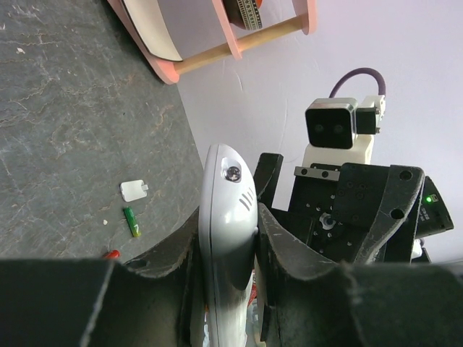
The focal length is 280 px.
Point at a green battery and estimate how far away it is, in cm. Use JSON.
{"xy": [127, 211], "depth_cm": 38.3}
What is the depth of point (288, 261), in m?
0.08
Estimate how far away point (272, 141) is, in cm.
79.7
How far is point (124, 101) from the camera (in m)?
0.47
